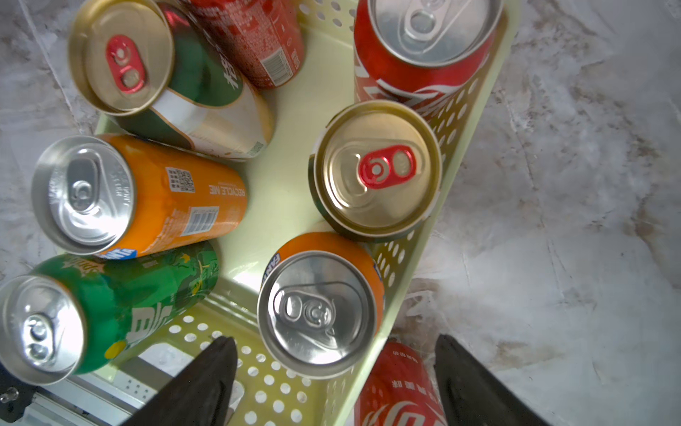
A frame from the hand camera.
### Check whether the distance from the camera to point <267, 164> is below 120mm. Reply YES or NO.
NO

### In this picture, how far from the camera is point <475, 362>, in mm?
77

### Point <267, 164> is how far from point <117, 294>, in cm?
13.7

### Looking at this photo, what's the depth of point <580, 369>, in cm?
20.9

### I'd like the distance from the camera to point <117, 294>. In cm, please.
13.4

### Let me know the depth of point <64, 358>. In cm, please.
12.3

